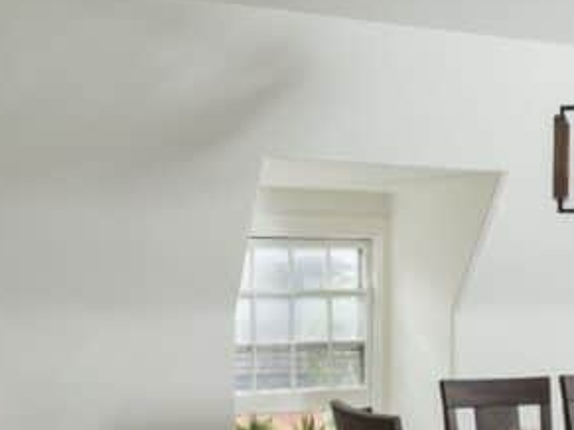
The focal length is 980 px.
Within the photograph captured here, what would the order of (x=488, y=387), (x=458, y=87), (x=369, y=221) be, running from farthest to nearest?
(x=369, y=221)
(x=458, y=87)
(x=488, y=387)

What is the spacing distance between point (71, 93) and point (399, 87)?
139 centimetres

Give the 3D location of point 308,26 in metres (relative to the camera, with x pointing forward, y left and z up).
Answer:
(4.30, -0.10, 0.79)

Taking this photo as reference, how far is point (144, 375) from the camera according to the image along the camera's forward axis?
162 inches

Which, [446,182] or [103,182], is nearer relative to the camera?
[103,182]

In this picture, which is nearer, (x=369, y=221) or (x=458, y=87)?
(x=458, y=87)

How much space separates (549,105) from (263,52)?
4.60 ft

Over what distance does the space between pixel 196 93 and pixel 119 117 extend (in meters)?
0.33

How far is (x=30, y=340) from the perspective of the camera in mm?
3980

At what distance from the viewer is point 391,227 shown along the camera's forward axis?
211 inches

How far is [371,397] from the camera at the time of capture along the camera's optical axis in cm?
529

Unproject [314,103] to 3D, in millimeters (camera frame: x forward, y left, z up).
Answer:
(4293, -125, 472)

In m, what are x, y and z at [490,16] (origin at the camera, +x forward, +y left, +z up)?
(4.21, -0.87, 0.84)

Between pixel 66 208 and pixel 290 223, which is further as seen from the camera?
pixel 290 223

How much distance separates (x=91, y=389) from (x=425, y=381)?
1.74 metres

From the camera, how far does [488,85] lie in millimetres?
4547

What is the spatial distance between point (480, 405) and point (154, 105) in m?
1.78

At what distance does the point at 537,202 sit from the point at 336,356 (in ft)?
4.58

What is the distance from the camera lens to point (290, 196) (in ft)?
16.9

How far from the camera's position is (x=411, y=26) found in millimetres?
4416

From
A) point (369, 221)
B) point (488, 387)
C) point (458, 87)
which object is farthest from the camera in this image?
point (369, 221)

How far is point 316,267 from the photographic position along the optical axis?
17.3 ft

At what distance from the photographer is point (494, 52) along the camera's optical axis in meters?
4.56
